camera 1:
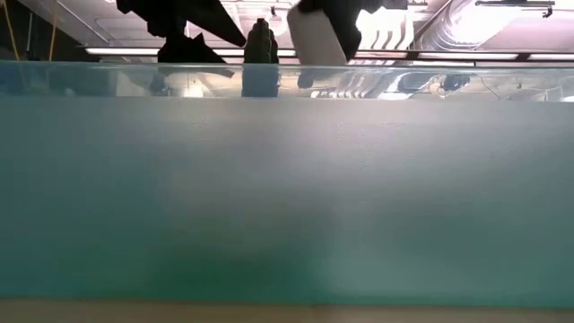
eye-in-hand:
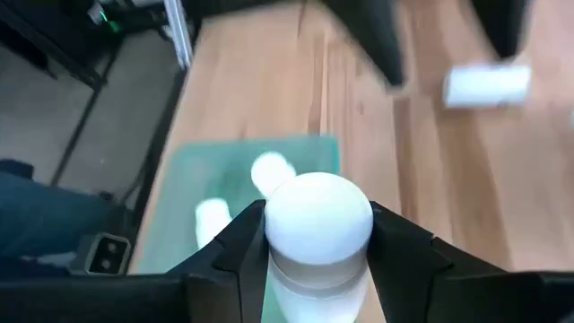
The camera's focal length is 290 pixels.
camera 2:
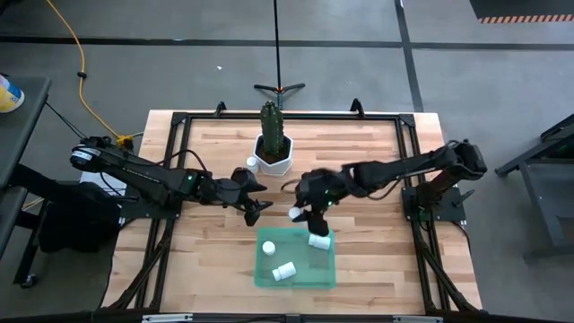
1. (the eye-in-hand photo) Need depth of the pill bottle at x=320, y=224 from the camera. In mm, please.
Depth: 91 mm.
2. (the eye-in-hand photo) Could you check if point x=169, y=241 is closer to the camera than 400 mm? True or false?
true
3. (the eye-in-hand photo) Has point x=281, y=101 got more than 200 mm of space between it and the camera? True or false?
true
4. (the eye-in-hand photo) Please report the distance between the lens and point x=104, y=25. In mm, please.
I'd estimate 591 mm.
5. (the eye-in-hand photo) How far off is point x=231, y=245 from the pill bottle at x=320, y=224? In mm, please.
Best guess: 31 mm.
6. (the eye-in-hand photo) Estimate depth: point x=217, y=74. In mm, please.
Point x=217, y=74 sits about 463 mm away.
